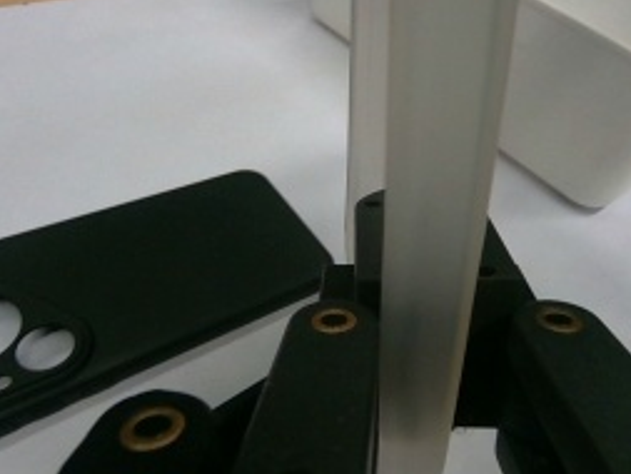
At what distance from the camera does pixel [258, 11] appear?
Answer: About 0.41 m from the camera.
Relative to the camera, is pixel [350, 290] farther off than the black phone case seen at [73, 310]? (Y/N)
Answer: N
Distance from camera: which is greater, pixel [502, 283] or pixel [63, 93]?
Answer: I'd go with pixel [63, 93].
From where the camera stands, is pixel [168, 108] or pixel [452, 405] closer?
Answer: The nearer one is pixel [452, 405].
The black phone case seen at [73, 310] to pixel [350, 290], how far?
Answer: ~0.14 m
